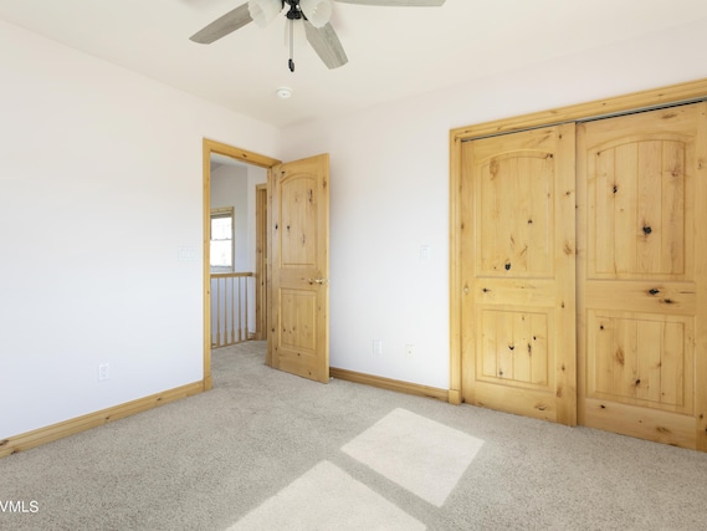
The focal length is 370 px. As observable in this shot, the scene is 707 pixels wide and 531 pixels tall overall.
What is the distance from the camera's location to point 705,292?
223 cm

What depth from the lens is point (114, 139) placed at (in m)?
2.64

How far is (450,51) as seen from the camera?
98.5 inches

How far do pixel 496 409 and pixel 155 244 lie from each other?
290 cm

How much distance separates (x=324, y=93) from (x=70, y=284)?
7.77 feet

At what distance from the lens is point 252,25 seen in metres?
2.21

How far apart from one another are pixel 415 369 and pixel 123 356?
2.26 m

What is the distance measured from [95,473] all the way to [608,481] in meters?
2.66

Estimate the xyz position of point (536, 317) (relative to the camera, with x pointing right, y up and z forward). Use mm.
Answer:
(1306, -374, 2699)

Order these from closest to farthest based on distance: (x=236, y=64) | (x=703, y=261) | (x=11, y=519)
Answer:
(x=11, y=519)
(x=703, y=261)
(x=236, y=64)

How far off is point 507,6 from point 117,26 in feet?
7.41

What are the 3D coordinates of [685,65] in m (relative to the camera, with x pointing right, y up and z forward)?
(1.95, 1.18, 2.24)

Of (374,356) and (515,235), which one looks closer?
(515,235)

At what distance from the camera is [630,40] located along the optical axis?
2.36m

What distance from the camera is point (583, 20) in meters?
2.18

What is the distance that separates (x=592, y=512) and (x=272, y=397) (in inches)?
87.8

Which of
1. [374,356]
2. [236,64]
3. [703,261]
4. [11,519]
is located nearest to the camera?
[11,519]

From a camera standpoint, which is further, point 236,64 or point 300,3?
point 236,64

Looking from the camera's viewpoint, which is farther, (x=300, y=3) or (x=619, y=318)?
(x=619, y=318)

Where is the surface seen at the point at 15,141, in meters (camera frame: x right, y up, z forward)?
(-2.01, 0.74, 2.18)

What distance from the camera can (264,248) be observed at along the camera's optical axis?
5348mm

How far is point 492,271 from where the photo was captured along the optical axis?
2858 millimetres

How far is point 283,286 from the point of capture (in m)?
3.82
